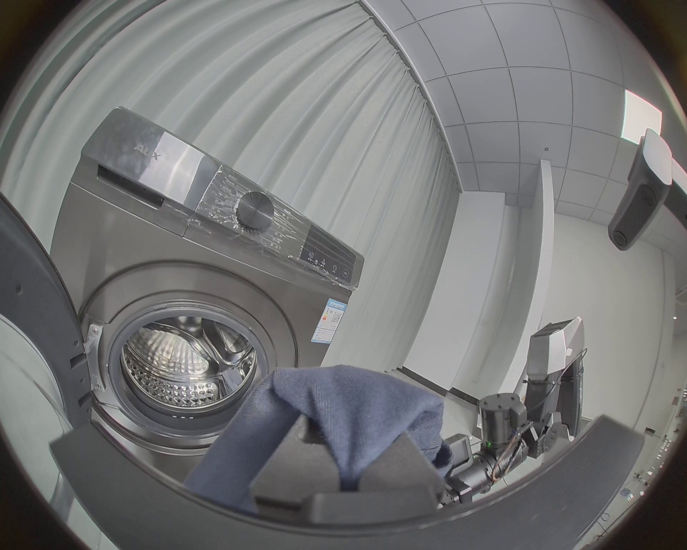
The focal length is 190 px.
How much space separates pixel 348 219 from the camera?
1075mm

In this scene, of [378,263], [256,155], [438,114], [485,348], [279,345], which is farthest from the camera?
[485,348]

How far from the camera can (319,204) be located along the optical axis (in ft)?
3.054

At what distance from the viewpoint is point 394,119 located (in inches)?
47.00

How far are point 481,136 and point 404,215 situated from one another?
5.322 feet

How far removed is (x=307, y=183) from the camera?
2.742ft

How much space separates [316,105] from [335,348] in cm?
149.6

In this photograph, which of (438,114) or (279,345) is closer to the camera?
(279,345)

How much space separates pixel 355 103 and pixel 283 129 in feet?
1.979

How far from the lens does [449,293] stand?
88.89 inches

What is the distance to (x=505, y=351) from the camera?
182.7 cm

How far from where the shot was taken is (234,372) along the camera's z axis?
55.4 cm

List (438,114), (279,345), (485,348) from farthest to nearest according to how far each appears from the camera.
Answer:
(485,348) → (438,114) → (279,345)

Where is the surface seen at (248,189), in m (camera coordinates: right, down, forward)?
(-0.148, -0.132, 0.256)

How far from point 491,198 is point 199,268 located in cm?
345.6

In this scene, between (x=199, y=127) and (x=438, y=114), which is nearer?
(x=199, y=127)

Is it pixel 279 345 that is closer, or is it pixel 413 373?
pixel 279 345

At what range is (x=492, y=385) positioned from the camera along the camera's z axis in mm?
1776

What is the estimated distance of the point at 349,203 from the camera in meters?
1.056

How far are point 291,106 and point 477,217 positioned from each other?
281.2 cm

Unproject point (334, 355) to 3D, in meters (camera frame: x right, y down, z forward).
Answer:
(-0.065, 0.576, 1.245)

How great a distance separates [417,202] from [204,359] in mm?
1858

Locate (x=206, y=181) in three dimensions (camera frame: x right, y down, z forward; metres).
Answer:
(-0.194, -0.131, 0.210)
